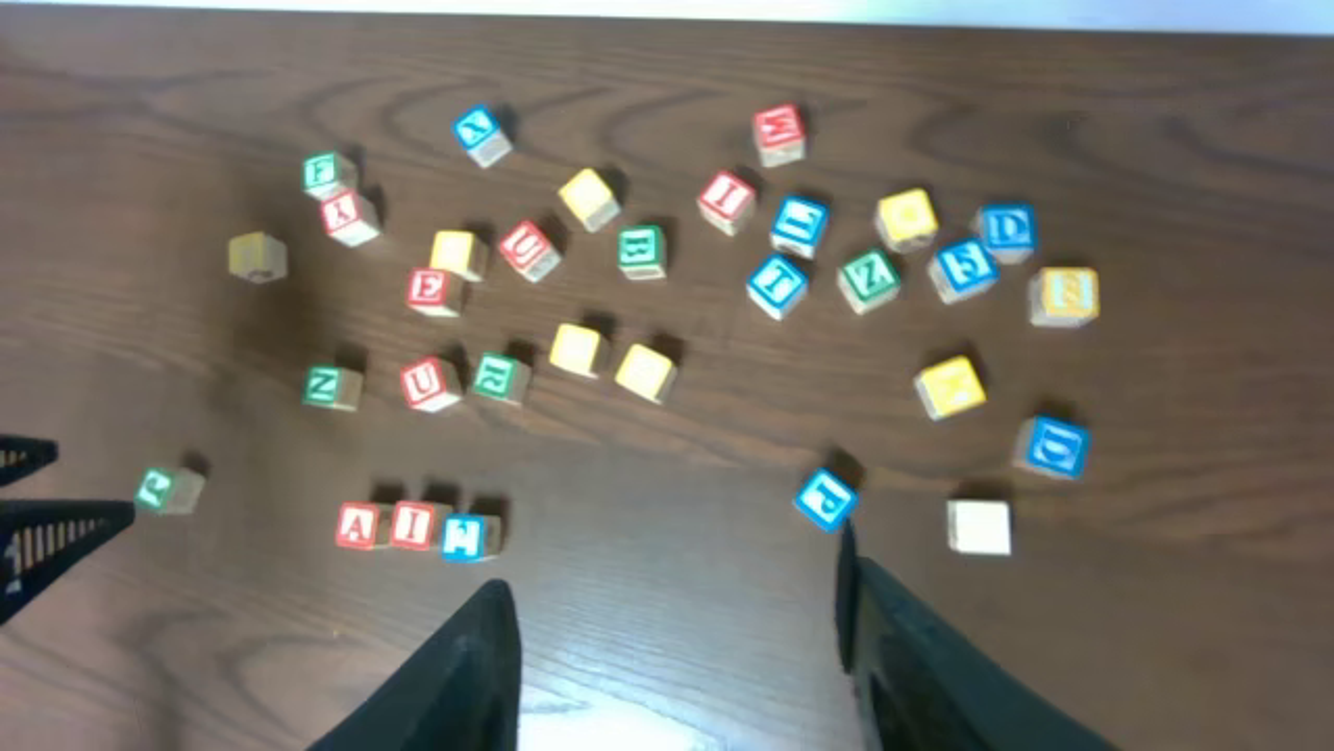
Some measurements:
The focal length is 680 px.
Grasp planning: width of the yellow cube at (947,384), in m? Number only.

0.035

How far apart, point to point, are the green-printed cube at (868,278) and the yellow cube at (947,384), in m? Number only.

0.086

Depth estimate for the yellow cube at (947,384), please. Report lengths in m. Number only.

0.432

